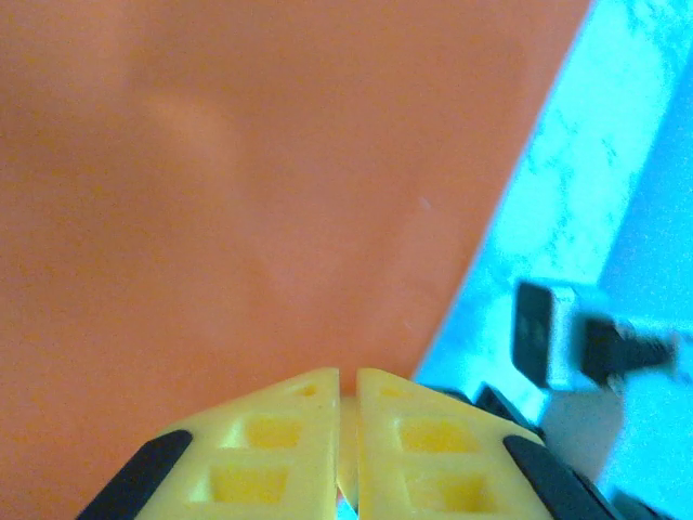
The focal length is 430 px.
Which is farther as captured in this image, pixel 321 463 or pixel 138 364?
pixel 138 364

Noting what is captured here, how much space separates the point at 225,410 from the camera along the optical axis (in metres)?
0.071

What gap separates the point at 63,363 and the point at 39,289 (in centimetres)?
2.2

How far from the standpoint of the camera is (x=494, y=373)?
0.359 meters

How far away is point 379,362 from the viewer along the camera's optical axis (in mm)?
199

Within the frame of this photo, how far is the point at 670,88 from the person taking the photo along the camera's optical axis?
0.466 m

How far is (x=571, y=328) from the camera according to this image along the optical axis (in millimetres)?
167

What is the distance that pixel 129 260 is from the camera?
113 millimetres

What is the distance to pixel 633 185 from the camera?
49.5 cm

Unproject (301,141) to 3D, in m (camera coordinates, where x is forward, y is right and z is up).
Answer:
(0.140, -0.014, 0.038)

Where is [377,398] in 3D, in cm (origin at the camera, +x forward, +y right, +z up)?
(7.6, 0.6, -2.5)

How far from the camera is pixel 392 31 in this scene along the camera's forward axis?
5.91 inches

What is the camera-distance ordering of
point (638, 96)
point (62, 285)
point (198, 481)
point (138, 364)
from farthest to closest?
1. point (638, 96)
2. point (138, 364)
3. point (62, 285)
4. point (198, 481)

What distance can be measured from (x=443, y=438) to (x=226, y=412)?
37mm

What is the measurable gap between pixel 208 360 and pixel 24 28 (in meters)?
0.101

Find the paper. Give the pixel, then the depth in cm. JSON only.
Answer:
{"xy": [218, 195], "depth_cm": 12.5}

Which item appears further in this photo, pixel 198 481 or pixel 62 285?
pixel 62 285

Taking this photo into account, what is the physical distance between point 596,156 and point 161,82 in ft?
1.211
